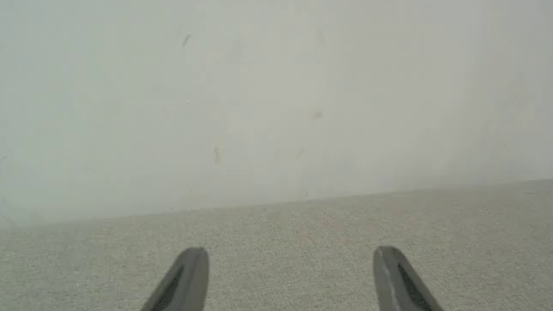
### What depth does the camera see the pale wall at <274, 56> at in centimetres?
Roughly 47.0 cm from the viewpoint.

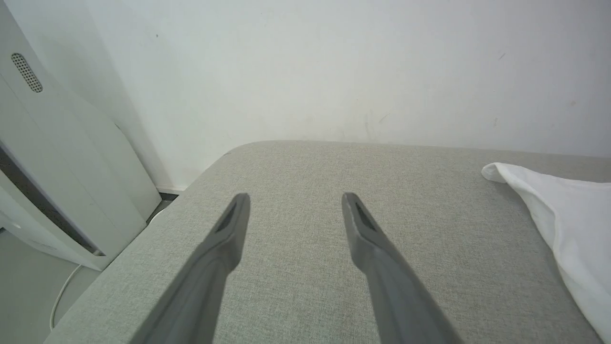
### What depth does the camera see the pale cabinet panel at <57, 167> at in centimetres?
Roughly 51.8 cm from the viewpoint.

